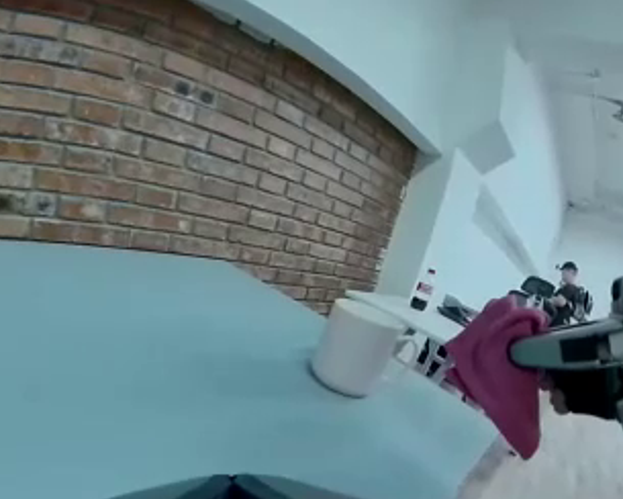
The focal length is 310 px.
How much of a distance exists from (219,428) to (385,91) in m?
1.156

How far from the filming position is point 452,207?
1484 mm

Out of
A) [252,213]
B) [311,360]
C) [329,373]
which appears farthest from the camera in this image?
[252,213]

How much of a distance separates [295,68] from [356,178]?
18.75 inches

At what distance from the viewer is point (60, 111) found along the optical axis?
52.0cm

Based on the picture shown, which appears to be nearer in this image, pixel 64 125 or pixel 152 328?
pixel 152 328

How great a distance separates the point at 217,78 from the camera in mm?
779

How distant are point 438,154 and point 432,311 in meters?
0.704

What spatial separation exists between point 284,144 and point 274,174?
102mm

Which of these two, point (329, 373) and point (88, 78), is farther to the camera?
point (88, 78)

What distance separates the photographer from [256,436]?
0.210 meters

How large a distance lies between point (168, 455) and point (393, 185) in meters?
1.437

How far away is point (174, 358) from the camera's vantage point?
279mm

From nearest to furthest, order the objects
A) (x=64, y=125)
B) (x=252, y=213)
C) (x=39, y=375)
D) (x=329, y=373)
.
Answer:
1. (x=39, y=375)
2. (x=329, y=373)
3. (x=64, y=125)
4. (x=252, y=213)

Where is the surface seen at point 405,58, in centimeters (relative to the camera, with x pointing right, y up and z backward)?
(36.9, 70.3, -112.8)

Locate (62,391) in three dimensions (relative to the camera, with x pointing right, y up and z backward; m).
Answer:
(-0.186, -0.104, -0.166)

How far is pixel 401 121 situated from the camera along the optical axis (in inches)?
48.46

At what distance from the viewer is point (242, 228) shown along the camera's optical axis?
937mm

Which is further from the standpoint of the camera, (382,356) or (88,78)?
(88,78)

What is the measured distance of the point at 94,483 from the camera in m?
0.109

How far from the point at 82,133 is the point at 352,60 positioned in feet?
2.587

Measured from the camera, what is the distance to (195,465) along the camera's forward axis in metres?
0.157

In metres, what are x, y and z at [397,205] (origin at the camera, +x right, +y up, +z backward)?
(0.402, 0.209, -1.518)
